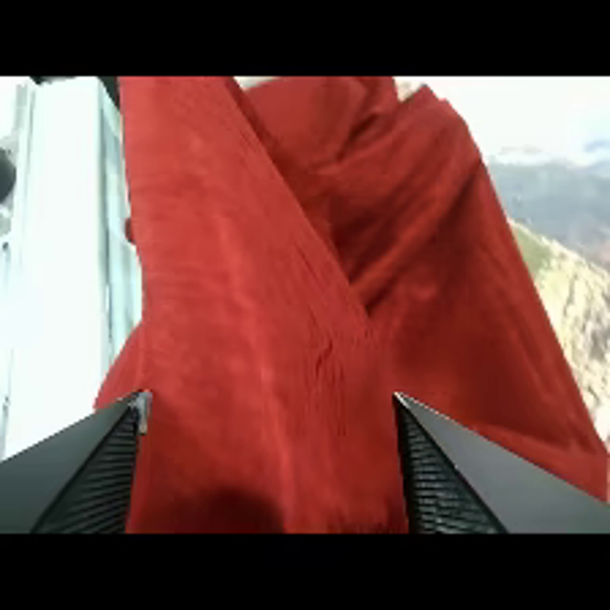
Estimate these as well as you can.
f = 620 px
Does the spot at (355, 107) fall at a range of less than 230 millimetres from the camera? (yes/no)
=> No.
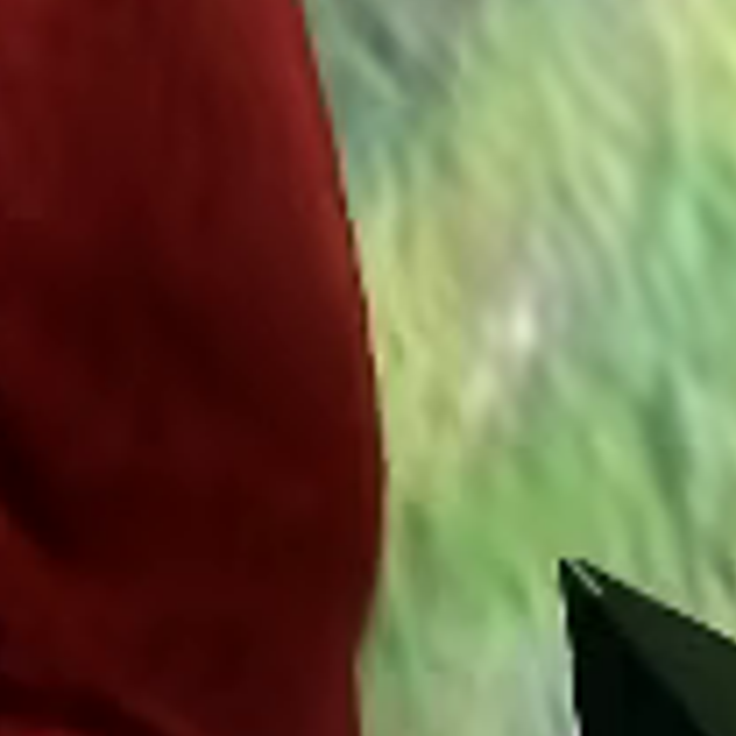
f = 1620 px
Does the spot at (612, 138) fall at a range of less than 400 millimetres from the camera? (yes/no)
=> Yes.
